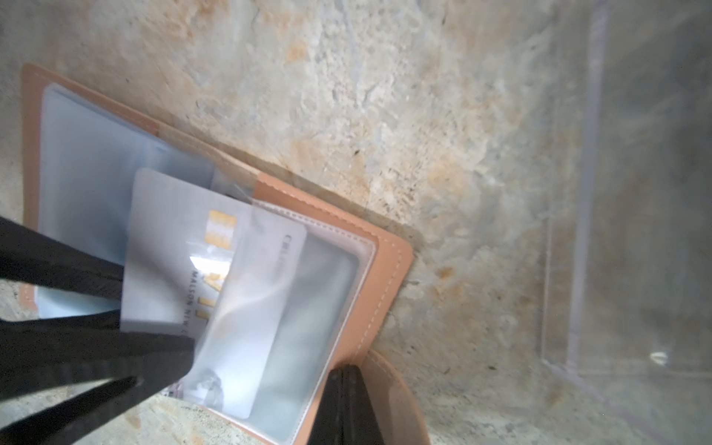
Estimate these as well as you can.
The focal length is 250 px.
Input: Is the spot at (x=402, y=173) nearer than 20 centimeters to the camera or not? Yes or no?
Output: Yes.
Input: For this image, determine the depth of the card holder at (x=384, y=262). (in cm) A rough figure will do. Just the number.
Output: 9
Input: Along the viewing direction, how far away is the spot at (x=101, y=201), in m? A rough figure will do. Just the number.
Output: 0.10
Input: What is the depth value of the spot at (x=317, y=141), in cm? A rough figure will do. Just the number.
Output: 9
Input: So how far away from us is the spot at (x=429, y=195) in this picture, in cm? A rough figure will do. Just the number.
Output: 8
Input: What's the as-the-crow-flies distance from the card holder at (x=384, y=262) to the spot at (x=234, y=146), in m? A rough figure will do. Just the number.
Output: 0.07
